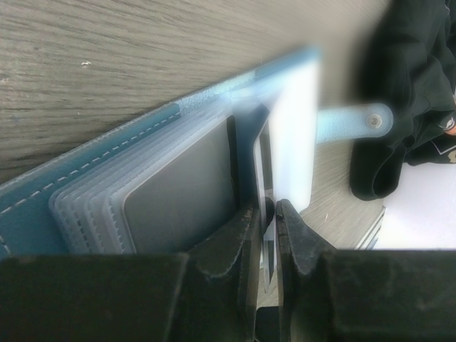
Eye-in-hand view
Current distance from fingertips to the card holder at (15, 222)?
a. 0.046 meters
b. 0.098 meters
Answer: b. 0.098 meters
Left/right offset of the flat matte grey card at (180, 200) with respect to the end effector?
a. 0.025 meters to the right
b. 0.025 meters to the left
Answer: b. 0.025 meters to the left
